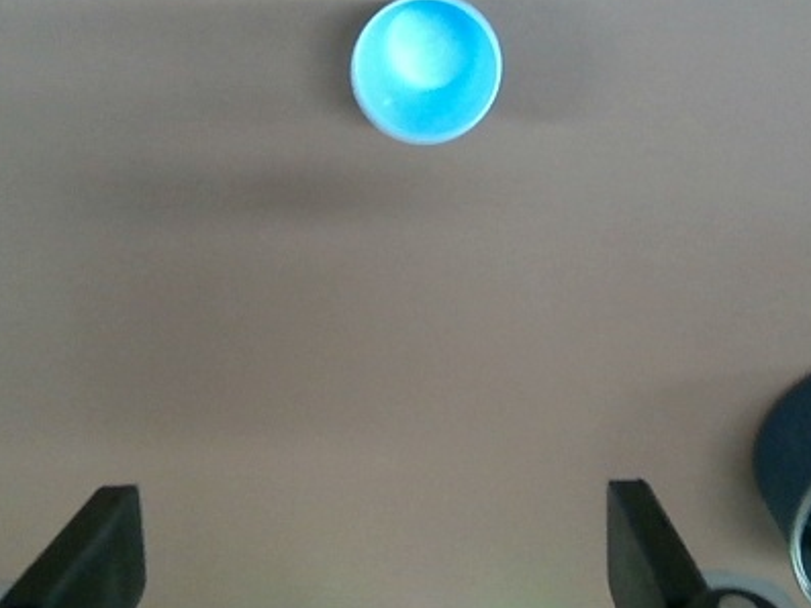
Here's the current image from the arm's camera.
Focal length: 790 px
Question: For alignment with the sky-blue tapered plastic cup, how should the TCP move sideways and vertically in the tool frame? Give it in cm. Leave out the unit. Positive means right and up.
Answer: [+1, +11]

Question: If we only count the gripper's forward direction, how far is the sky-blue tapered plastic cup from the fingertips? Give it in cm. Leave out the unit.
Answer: 32

